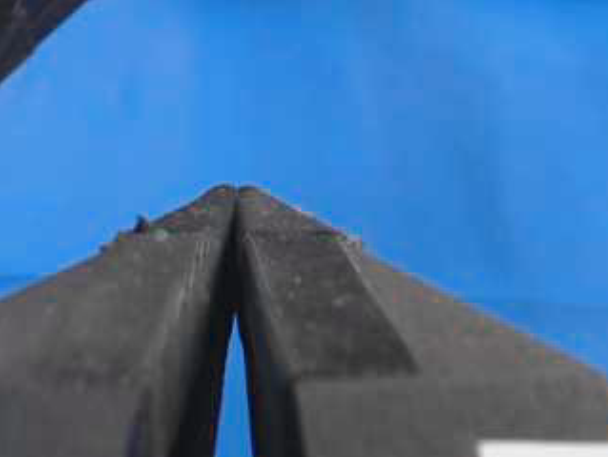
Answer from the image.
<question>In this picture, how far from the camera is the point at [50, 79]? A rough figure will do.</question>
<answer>about 24 inches</answer>
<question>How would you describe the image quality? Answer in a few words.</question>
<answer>Low resolution and somewhat blurry.</answer>
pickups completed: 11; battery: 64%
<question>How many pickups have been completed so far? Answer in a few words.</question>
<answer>11 pickups</answer>
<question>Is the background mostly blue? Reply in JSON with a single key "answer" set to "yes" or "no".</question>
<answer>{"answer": "yes"}</answer>
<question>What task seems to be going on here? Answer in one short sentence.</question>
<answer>No clear task is visible; the gripper is just held over a plain surface with nothing in its grasp.</answer>
